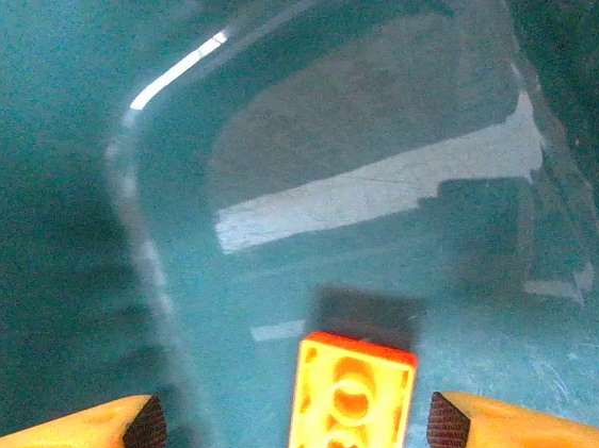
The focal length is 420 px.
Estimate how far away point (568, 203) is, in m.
0.101
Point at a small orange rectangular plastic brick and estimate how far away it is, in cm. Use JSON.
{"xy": [349, 420], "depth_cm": 11.7}
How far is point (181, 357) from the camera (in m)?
0.149
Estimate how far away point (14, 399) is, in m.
0.107
